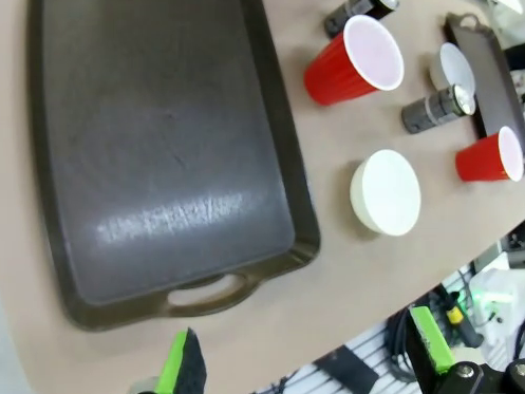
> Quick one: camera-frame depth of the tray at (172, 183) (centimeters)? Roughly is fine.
In camera coordinates, the tray at (172, 183) has a depth of 38 cm.
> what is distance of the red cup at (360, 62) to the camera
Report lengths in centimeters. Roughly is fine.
The depth of the red cup at (360, 62) is 46 cm.
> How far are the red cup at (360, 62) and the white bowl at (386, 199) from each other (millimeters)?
The 3D distance between the red cup at (360, 62) and the white bowl at (386, 199) comes to 187 mm.
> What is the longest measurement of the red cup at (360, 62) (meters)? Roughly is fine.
The true length of the red cup at (360, 62), not its pixel size, is 0.12 m.
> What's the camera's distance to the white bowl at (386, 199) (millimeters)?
The range from the camera to the white bowl at (386, 199) is 512 mm.
